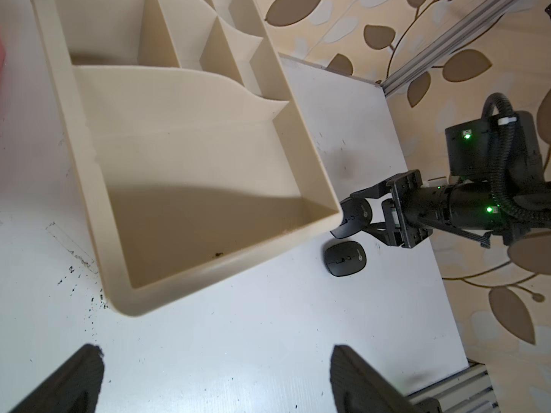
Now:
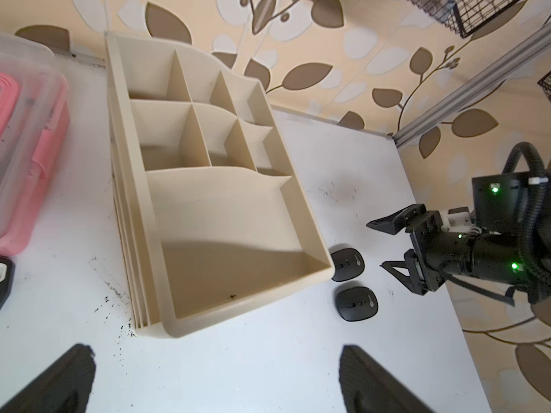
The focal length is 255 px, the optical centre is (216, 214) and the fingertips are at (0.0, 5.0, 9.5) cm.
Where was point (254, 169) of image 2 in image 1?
[242, 84]
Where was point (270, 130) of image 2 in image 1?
[260, 42]
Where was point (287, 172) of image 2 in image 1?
[283, 97]
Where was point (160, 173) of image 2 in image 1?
[100, 71]
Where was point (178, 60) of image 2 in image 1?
out of view
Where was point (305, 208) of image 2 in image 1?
[307, 141]
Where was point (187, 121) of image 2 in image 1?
[145, 8]
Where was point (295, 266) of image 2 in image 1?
[294, 214]
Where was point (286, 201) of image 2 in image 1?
[281, 137]
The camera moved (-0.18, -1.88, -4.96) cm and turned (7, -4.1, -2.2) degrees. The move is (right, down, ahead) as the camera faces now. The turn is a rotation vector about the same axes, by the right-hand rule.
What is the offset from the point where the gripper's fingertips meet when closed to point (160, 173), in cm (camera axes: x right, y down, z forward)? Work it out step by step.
In image 1: (100, 71)
Lens distortion: small
With the camera's turn undone = (100, 71) rotated by (-7, 4.1, 2.2) degrees = (132, 109)
Shift in y = 109 - 173 = -64 px
Pixels from centre = 109 - 214 = -105 px
Depth = (focal length * move down - pixels from centre * move ahead) / shift = (255 * (-1.88) - (-105) * (-4.96)) / (-64) = (-479.4 - 520.8) / (-64) = -1000.2 / (-64) = 15.6 cm
Right of the camera ≈ -3.4 cm
Down from the camera ≈ -2.3 cm
From the fingertips = (right, down, depth) - fingertips = (-3.4, -2.3, 15.6) - (0.0, 5.0, 9.5) = (-3.4, -7.3, 6.1) cm
Between the fingers? no
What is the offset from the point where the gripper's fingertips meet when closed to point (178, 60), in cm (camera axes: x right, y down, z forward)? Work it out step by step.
In image 1: out of view, so can't triangulate
Estimated depth ≈ 21.3 cm
Right of the camera ≈ -3.3 cm
Down from the camera ≈ -12.0 cm
From the fingertips = (right, down, depth) - fingertips = (-3.3, -12.0, 21.3) - (0.0, 5.0, 9.5) = (-3.3, -17.0, 11.8) cm
Between the fingers? no
